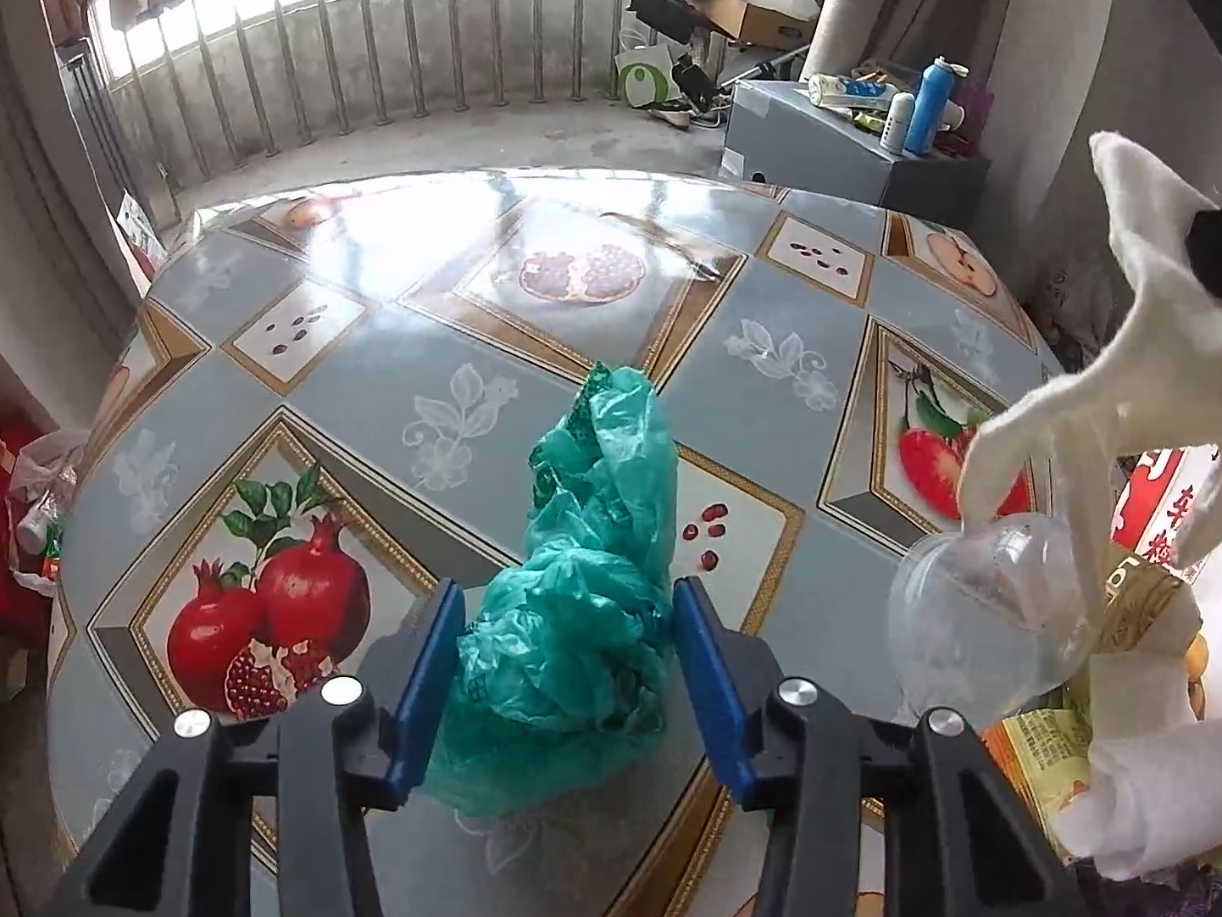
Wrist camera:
(1) depth from camera for the crumpled green plastic bag
Report lengths in cm. Roughly is fine.
Solution: 10 cm
(2) What does the crumpled green plastic bag measure across? Report lengths in cm. Roughly is fine.
Solution: 4 cm
